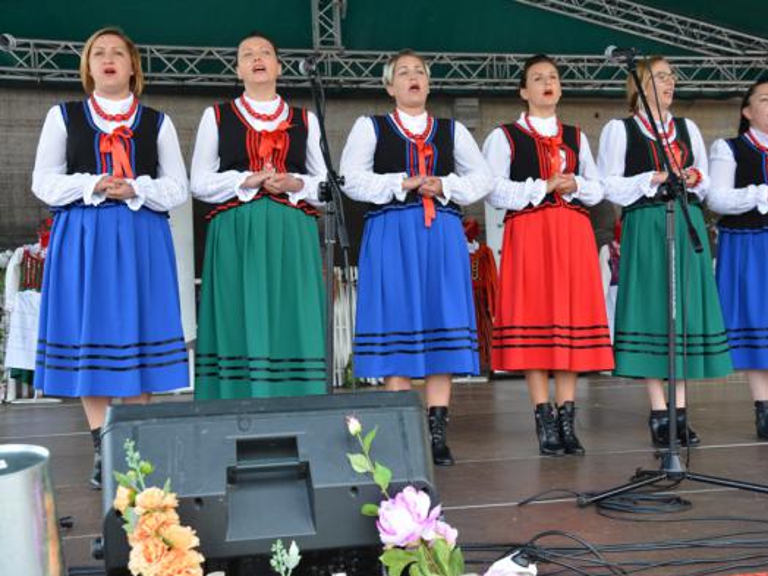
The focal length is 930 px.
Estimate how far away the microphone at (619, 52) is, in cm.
259.8
